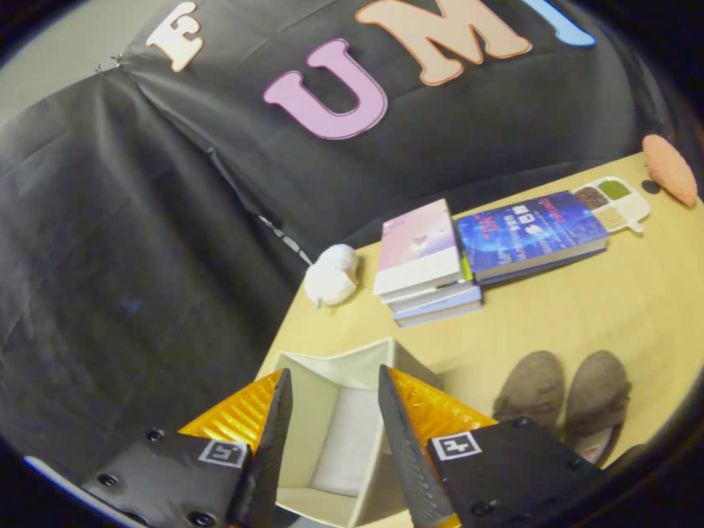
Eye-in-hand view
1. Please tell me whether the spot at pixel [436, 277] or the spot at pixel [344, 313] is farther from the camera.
the spot at pixel [344, 313]
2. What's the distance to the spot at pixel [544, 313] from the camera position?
34.4 centimeters
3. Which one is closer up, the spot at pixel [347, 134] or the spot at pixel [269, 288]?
the spot at pixel [347, 134]
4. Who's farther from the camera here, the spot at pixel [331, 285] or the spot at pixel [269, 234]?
the spot at pixel [269, 234]
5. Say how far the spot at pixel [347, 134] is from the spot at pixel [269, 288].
62.6 centimeters
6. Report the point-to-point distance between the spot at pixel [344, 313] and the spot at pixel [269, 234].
49.3 centimeters
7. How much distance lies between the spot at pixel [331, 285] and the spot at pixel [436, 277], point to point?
27.9 centimeters
